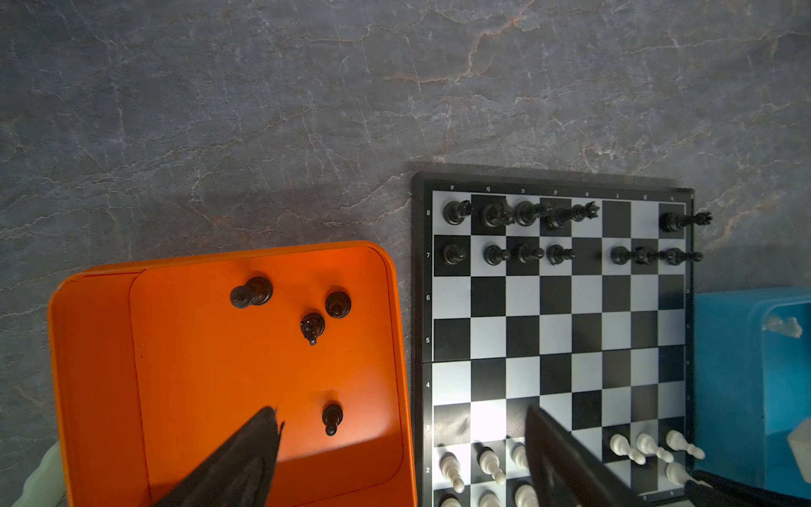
Measured left/right from the fingertips, the board seen at (421, 281) sits 1.7 cm to the right.
In the gripper's forward direction, the gap from the tips to the board seen at (421, 281) measures 13.2 cm.
